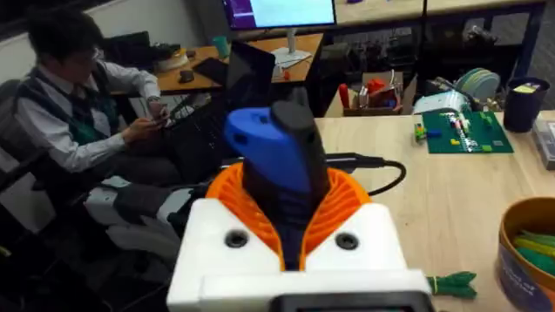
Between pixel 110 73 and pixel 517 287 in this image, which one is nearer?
pixel 517 287

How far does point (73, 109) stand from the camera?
51.83 inches

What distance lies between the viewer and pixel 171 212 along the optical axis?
1.342 feet

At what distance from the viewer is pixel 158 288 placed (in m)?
1.561

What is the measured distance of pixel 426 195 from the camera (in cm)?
60.3

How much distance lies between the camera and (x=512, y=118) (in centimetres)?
67.6

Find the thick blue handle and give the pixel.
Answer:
(282, 165)

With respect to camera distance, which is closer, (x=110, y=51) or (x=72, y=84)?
(x=72, y=84)

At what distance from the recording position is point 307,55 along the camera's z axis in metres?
1.495

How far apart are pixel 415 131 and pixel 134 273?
61.14 inches

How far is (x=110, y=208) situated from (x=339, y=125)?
56.8 cm

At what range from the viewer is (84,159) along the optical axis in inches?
51.30

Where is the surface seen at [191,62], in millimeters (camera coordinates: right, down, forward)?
(-478, -521, 1771)

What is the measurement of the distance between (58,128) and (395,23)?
5.406 feet

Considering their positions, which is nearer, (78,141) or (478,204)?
(478,204)

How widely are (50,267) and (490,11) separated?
2192mm

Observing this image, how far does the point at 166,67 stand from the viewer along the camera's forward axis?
5.791 feet

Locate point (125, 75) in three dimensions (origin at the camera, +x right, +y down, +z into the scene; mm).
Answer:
(-738, -393, 1558)

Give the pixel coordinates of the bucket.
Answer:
[526,253]
